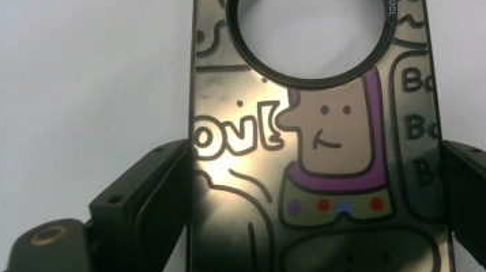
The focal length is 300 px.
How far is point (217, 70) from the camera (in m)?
0.09
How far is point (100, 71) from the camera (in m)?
0.12
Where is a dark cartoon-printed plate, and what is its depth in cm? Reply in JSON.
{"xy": [319, 226], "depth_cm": 7.9}
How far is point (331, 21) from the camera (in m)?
0.12
